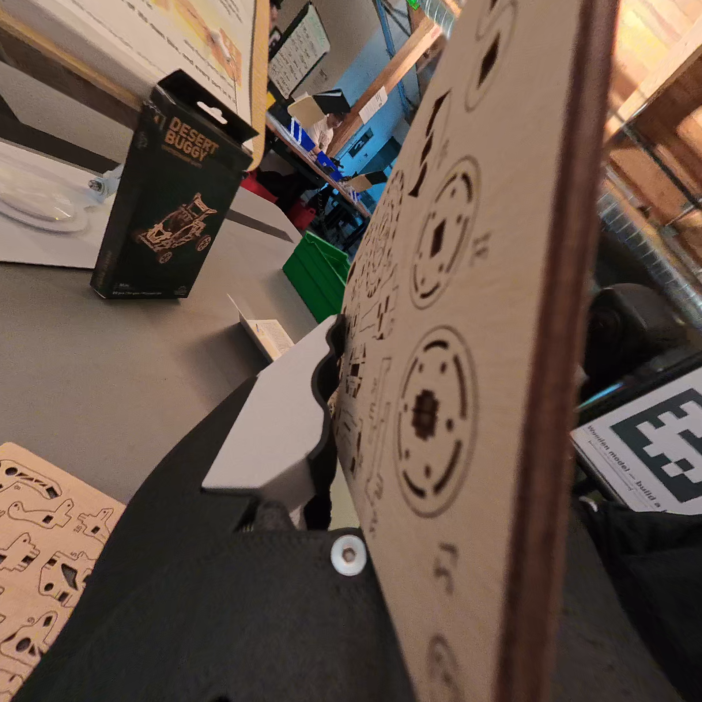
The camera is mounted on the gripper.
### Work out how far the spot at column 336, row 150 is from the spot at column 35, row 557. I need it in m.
roughly 5.044 m

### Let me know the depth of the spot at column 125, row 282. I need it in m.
roughly 0.286 m

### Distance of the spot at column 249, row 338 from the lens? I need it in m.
roughly 0.424 m

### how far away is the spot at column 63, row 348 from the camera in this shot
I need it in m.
roughly 0.233 m

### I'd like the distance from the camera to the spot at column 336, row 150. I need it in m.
roughly 4.223 m

